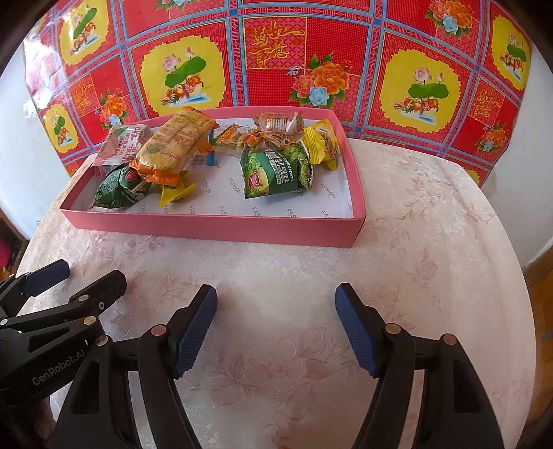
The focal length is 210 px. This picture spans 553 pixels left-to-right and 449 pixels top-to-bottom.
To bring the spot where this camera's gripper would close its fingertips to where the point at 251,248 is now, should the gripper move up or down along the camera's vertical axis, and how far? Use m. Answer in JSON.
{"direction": "up", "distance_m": 0.025}

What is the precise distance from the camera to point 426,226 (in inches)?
5.94

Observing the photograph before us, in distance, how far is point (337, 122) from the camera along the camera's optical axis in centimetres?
19.4

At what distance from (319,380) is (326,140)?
17.2cm

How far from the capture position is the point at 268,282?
5.07 inches

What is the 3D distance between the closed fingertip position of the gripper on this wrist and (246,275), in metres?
0.022

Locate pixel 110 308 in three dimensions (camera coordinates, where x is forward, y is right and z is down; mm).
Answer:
(112, -121, 56)

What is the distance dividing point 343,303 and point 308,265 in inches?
1.52

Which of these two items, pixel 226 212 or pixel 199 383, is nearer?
pixel 199 383

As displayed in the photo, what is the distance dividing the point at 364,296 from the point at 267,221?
77 millimetres

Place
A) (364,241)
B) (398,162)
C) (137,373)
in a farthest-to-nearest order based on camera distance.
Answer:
(398,162)
(364,241)
(137,373)

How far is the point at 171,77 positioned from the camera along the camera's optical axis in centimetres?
18.5

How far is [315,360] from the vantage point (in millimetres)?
100

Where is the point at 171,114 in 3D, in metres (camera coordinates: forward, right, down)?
(0.228, -0.141, -0.158)

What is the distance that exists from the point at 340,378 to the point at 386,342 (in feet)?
0.153

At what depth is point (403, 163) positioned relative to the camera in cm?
20.6

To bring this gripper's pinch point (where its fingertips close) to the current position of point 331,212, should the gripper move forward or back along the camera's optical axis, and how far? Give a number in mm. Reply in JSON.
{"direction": "forward", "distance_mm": 31}

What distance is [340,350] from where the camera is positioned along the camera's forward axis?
0.103 m

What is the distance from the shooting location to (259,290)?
126 millimetres

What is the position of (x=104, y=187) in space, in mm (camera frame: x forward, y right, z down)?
(142, -155, -40)

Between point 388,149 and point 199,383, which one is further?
point 388,149

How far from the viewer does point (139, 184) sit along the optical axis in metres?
0.149

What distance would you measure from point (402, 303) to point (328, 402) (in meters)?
0.078

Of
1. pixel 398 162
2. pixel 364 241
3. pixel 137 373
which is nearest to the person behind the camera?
pixel 137 373

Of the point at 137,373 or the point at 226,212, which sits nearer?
the point at 137,373

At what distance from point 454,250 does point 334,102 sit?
0.669 ft

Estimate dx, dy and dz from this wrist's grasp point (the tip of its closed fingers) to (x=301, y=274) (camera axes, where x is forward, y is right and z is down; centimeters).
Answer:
(0.3, 1.5, -0.9)
